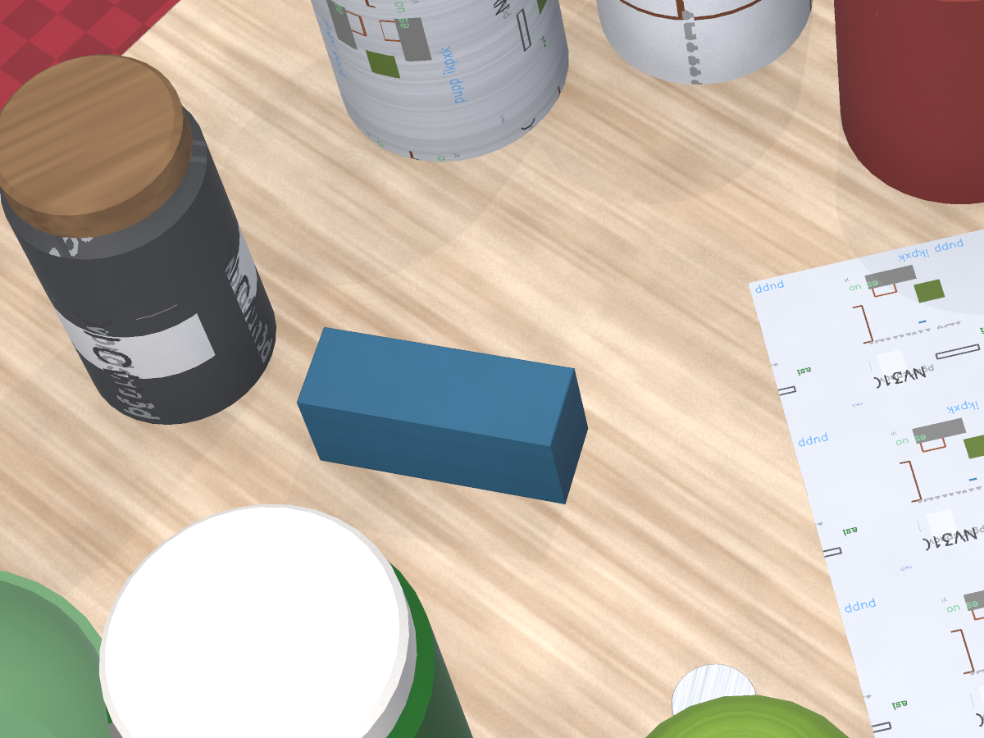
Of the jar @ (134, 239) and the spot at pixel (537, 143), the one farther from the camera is the spot at pixel (537, 143).
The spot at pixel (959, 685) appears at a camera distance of 0.73 m.
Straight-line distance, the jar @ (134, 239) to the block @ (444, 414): 0.10 m.
